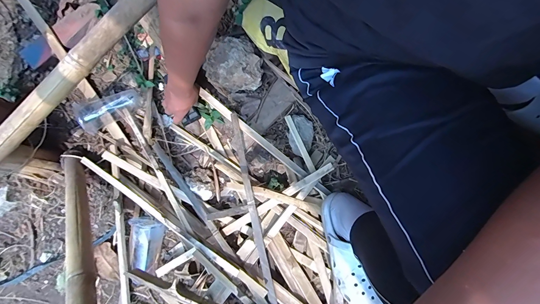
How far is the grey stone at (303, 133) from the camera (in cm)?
76.0
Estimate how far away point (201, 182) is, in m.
0.71
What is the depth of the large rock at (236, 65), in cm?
72.9
